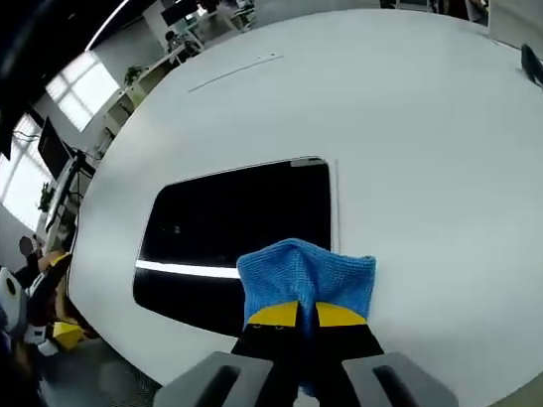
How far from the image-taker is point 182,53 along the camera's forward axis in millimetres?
2960

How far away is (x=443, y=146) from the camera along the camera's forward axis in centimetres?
14.9

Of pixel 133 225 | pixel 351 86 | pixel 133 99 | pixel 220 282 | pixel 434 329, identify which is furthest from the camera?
pixel 133 99

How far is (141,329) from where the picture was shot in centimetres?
17.7

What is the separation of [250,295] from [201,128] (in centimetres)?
28.6

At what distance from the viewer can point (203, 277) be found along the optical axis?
0.562 feet

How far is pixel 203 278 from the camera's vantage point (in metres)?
0.170

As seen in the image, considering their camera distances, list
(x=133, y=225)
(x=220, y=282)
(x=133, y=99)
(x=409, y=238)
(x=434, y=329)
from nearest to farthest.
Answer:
(x=434, y=329) < (x=409, y=238) < (x=220, y=282) < (x=133, y=225) < (x=133, y=99)

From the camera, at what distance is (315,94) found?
0.835 feet

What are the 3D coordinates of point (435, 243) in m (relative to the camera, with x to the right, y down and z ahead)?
(0.119, 0.029, 0.117)

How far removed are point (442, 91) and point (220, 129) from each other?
32.7 cm

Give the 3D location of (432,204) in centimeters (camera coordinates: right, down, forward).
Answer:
(12.7, 0.0, 13.0)

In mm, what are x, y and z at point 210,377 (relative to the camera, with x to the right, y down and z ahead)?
(-21, 54, 46)

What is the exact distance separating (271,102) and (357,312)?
0.920ft

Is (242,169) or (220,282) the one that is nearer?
(220,282)

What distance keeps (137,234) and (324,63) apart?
0.412 m

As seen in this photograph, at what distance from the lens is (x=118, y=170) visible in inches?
16.61

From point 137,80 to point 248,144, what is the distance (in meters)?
4.180

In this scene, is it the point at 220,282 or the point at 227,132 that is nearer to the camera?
the point at 220,282

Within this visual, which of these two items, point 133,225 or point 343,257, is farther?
point 133,225

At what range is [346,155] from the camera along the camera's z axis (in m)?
0.184

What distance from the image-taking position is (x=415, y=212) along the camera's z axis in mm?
134

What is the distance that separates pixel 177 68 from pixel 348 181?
120.1 centimetres
